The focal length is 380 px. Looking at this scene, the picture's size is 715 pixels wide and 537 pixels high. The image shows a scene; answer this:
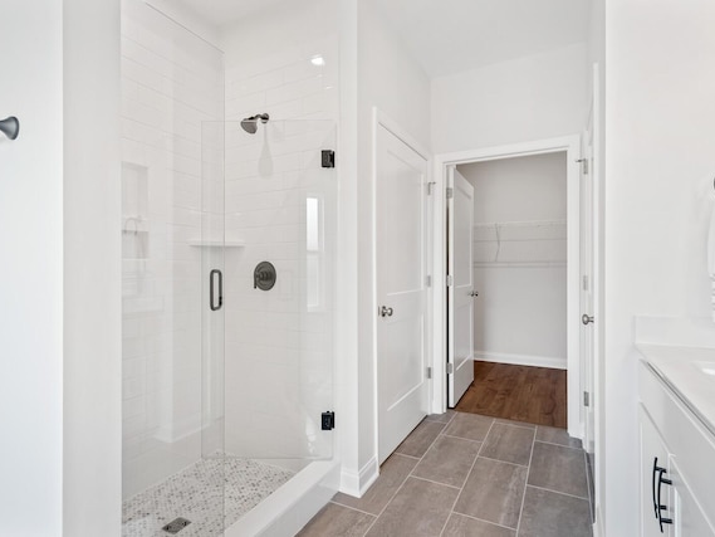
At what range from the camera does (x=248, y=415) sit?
2.25 m

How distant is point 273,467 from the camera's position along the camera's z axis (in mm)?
2231

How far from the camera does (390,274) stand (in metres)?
2.41

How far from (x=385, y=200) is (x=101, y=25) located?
166 centimetres

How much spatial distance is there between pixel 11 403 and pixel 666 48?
2.15 m

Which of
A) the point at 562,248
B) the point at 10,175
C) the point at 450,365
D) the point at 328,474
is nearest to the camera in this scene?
the point at 10,175

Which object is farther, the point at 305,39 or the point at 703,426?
the point at 305,39

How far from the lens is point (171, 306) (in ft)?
6.93

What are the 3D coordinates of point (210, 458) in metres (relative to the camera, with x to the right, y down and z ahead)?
(-0.84, 1.09, 2.18)

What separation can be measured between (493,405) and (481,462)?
1.00m

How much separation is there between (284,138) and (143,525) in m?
2.02

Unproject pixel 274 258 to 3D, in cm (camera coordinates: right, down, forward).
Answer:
(-48, -6, 222)

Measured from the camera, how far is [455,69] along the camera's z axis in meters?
2.94

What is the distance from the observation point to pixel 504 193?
4555 mm

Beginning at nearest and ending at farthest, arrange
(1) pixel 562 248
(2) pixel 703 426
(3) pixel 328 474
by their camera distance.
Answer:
1. (2) pixel 703 426
2. (3) pixel 328 474
3. (1) pixel 562 248

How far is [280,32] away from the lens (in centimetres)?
231

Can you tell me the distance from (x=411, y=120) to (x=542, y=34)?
100 cm

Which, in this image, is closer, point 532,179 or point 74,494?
point 74,494

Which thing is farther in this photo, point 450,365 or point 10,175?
point 450,365

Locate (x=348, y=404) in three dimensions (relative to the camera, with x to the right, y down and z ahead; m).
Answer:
(-0.04, 0.73, 2.03)

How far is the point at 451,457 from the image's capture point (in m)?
2.34

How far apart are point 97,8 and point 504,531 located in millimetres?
2306

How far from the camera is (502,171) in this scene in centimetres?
452
